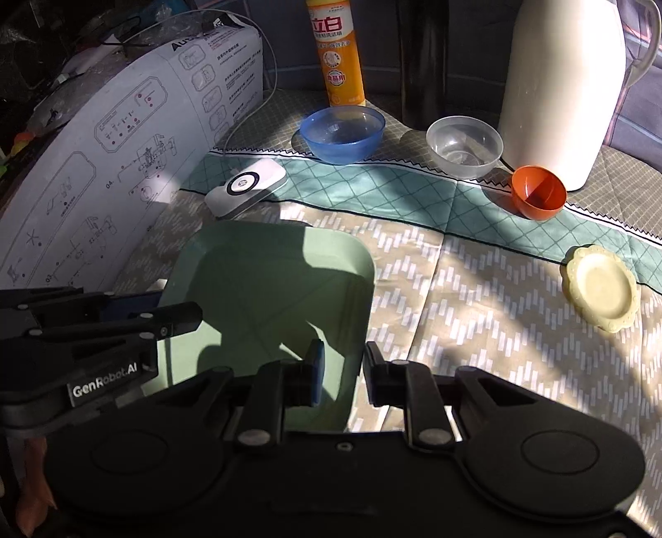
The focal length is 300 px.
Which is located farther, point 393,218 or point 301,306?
point 393,218

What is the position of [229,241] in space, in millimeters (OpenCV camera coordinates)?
(-76, -20, 195)

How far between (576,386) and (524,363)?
2.23 inches

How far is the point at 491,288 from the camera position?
253 mm

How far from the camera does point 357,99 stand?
40.3cm

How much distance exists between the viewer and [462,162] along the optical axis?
344 millimetres

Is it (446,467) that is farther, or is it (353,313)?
(353,313)

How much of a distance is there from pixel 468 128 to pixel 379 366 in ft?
1.127

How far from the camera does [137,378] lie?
10.3cm

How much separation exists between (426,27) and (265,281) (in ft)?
1.138

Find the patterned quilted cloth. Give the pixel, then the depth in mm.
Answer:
[476,290], 254 mm

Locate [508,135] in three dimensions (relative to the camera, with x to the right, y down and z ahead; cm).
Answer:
(20.9, -17.2, 32.1)

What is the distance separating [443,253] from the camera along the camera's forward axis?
11.03 inches

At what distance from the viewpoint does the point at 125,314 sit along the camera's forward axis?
0.158 metres

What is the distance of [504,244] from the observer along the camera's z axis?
0.912ft

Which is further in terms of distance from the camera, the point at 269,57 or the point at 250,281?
the point at 269,57

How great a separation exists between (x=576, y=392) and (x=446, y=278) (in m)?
0.159

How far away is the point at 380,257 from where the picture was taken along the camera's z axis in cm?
28.7
